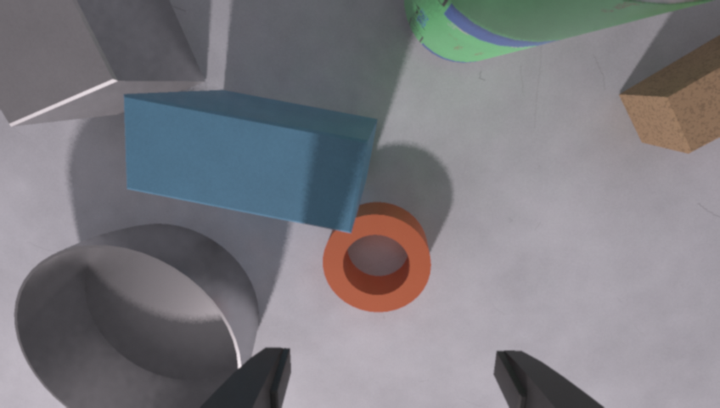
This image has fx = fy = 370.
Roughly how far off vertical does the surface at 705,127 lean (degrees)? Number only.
90

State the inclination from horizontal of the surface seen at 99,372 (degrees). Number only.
81

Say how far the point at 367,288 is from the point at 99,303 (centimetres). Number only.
15.7

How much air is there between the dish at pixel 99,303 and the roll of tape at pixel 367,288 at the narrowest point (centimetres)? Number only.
4.4

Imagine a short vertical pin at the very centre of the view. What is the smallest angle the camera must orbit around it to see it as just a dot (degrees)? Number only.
19

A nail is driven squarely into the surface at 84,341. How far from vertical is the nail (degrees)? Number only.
79

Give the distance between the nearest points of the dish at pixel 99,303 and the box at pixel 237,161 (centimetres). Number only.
4.1

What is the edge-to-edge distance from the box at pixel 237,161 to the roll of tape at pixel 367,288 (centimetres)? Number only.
1.2

